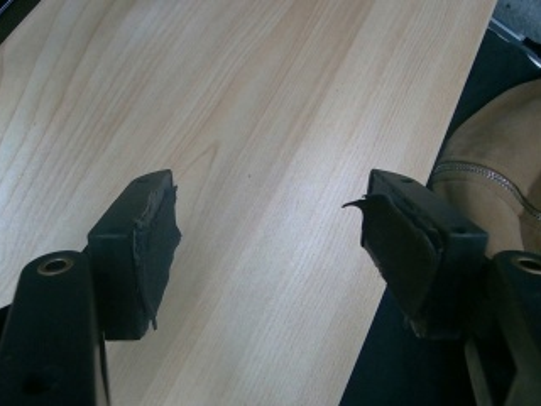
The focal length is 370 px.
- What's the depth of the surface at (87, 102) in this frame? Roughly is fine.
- 19 cm
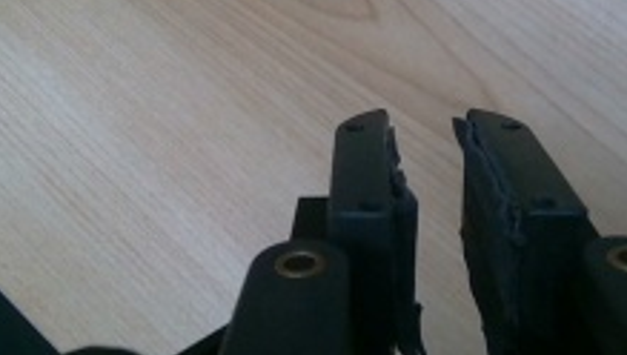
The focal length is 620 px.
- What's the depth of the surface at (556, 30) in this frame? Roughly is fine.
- 15 cm
